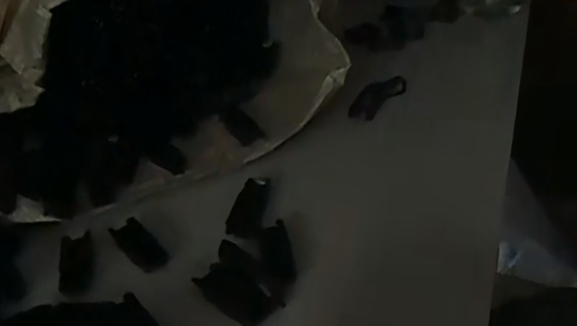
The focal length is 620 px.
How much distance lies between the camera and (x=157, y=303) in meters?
0.428

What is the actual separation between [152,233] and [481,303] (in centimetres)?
24.6

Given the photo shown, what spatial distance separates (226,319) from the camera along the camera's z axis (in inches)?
16.15

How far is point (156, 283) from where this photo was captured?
443 mm

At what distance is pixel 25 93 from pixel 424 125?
1.300 feet

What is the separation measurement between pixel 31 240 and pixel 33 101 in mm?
139

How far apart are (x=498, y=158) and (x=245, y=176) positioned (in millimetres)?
316

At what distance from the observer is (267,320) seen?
1.322ft

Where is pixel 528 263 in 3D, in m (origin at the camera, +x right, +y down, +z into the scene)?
(0.428, 0.178, 1.103)

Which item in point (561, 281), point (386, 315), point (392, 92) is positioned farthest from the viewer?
point (561, 281)

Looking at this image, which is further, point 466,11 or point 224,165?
point 466,11

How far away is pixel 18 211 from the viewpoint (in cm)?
51.3

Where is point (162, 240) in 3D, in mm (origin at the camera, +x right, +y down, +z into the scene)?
(-95, 59, 467)

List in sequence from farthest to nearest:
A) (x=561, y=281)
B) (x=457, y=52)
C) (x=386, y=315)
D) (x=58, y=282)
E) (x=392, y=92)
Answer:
(x=561, y=281)
(x=457, y=52)
(x=392, y=92)
(x=58, y=282)
(x=386, y=315)

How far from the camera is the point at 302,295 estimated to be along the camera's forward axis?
0.405 meters

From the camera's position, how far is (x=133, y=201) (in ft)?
1.694

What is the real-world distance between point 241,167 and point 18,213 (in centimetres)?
18.8

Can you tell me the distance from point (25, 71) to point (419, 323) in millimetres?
382

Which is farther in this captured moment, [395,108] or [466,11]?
[466,11]

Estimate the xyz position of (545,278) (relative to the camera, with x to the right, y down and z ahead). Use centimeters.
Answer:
(46.5, 20.9, 112.2)

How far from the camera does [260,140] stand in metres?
0.583

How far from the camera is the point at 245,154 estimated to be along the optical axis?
0.564 metres
